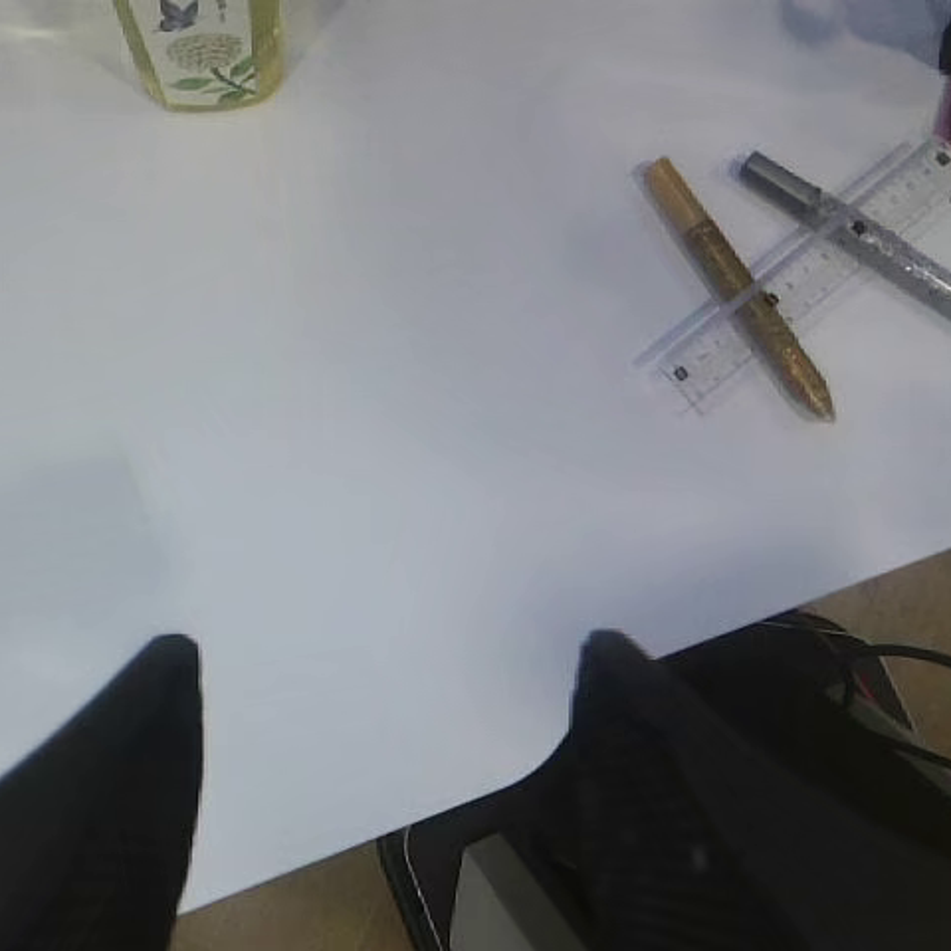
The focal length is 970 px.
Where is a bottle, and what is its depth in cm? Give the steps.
Position in the image: (205, 54)
Endpoints: (133, 55), (282, 55)
Span in the image = 282 - 133 = 149 px
True span ~ 5.9 cm
Distance = focal length * true span / span in the image = 970 * 5.9 / 149 = 38.4 cm
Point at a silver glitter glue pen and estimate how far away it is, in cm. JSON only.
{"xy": [870, 242], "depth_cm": 41.2}
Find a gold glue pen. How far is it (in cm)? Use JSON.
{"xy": [724, 272], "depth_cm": 40.7}
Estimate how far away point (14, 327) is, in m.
0.398
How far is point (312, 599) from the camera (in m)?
0.385
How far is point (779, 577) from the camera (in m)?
0.395
